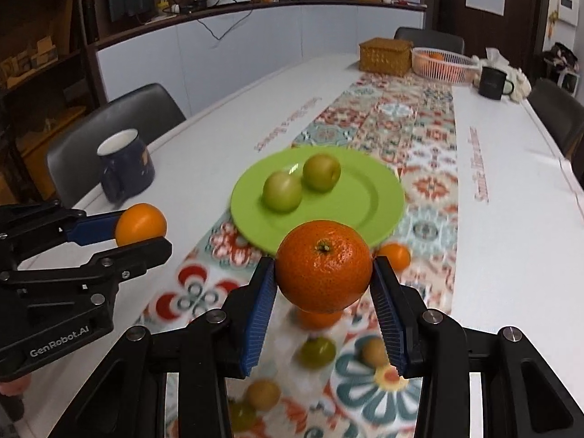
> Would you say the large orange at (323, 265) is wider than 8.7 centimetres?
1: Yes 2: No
2
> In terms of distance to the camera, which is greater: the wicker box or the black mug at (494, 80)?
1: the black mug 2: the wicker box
2
